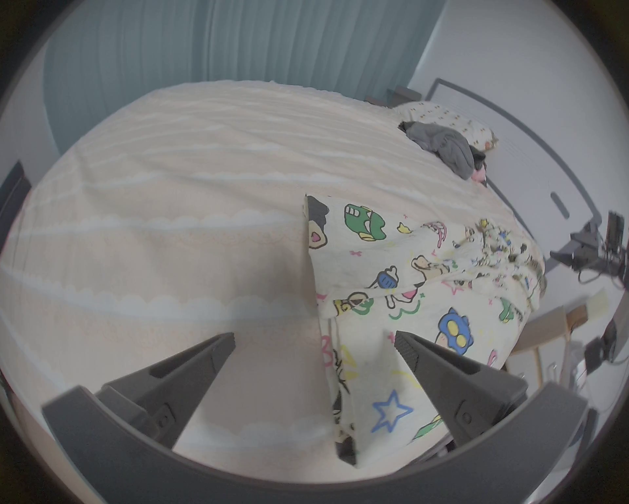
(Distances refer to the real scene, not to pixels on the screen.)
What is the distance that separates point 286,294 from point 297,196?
0.358 ft

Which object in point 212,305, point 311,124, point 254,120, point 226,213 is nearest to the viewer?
point 212,305

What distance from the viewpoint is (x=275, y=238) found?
5.42 inches

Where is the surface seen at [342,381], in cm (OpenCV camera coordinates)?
(1.8, 7.8, 8.6)

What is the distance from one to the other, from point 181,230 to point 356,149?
0.311m

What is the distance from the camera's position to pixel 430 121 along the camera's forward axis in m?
0.750

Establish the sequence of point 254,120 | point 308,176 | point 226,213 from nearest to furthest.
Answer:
point 226,213, point 308,176, point 254,120

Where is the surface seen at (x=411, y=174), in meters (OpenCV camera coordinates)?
(0.200, -0.156, 0.297)

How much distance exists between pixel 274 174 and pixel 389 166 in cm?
22.3

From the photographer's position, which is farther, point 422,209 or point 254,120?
point 254,120

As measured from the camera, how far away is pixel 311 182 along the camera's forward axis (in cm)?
19.6

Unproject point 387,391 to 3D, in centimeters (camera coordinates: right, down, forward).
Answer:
(4.8, 9.0, 8.5)

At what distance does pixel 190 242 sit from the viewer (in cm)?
11.8

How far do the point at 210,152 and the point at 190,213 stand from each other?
0.405 feet

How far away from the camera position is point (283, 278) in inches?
4.75

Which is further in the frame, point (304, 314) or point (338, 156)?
point (338, 156)

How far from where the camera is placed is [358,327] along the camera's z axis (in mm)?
107

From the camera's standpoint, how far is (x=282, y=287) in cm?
11.6

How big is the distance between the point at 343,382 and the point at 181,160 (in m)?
0.290

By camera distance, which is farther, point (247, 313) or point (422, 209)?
point (422, 209)

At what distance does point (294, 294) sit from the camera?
0.116 meters

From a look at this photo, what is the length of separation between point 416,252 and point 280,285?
12.6cm

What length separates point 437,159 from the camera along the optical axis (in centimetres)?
49.4
